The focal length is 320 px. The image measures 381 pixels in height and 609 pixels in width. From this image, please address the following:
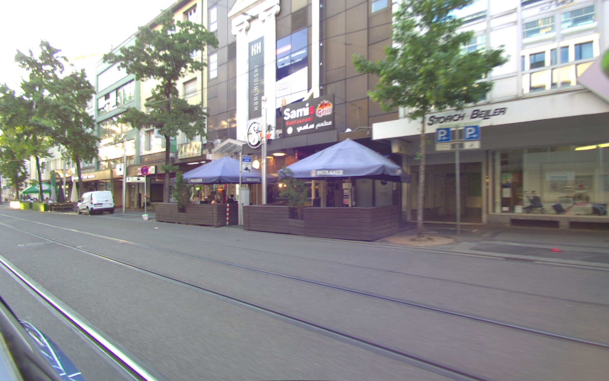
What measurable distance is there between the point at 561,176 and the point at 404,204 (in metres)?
5.54

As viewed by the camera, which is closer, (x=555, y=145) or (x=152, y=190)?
(x=555, y=145)

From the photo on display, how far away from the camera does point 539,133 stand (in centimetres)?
1103

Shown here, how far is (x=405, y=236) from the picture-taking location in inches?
409

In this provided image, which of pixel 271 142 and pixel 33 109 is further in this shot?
pixel 33 109

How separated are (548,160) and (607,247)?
4.82 metres

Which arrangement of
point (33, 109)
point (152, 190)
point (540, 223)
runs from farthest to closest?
point (152, 190), point (33, 109), point (540, 223)

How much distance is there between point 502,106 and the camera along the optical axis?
936 centimetres

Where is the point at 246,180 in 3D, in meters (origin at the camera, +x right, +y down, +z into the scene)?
(-2.61, -0.44, 15.66)

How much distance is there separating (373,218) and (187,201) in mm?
10456

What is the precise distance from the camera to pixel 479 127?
9354mm

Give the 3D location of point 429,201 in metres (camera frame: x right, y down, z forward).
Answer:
(6.66, 0.62, 16.27)

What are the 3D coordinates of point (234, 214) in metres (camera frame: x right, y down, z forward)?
(-3.03, 1.12, 14.66)

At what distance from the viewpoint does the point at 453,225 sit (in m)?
12.7

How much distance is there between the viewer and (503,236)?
9.78 m

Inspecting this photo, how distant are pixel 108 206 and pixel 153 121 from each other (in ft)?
33.1

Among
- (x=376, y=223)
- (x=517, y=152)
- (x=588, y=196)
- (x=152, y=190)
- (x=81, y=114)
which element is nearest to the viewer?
(x=376, y=223)

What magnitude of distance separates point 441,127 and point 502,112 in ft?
5.57

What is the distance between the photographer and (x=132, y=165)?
31.6 meters

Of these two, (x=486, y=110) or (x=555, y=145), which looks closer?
(x=486, y=110)

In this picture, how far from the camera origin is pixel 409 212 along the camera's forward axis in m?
13.9

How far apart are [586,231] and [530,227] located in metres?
1.47

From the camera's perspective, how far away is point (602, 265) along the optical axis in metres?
6.01
